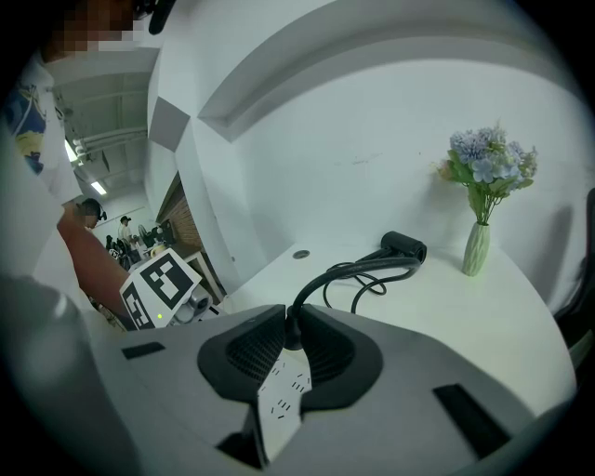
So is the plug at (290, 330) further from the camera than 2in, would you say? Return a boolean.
true
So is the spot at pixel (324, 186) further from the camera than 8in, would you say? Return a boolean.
true
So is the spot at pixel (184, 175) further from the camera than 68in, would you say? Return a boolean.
false
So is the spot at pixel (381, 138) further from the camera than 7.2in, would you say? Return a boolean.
true
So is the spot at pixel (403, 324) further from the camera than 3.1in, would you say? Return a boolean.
true
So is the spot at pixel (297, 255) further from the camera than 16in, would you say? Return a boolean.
true
